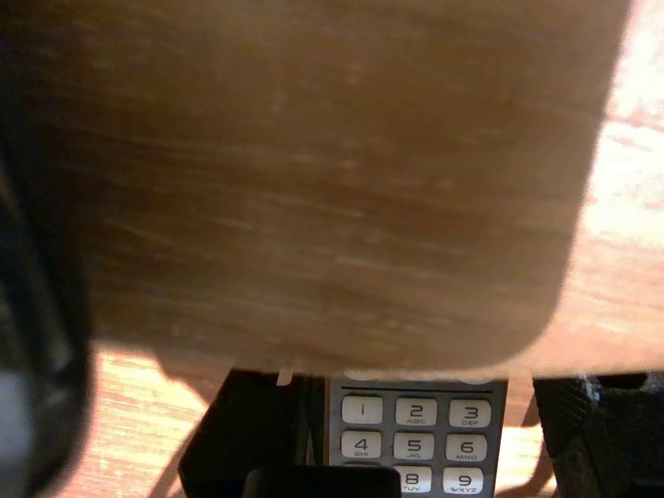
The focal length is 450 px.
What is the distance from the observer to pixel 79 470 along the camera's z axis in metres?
0.170

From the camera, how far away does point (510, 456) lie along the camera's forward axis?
15.0 cm

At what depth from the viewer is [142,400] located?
159mm

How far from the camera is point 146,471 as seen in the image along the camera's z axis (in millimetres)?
168

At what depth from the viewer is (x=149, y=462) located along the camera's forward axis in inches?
6.57
